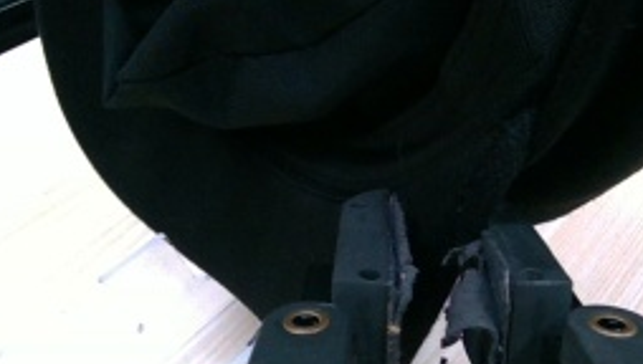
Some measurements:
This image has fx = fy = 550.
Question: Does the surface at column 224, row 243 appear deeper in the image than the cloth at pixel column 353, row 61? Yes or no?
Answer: Yes

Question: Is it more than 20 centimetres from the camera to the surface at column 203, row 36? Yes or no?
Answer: No

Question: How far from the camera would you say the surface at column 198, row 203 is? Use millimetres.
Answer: 201 millimetres

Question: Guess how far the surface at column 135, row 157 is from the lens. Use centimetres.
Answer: 20.2 centimetres

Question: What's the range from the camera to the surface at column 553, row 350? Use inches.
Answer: 3.0 inches

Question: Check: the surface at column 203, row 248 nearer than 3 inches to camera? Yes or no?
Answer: No

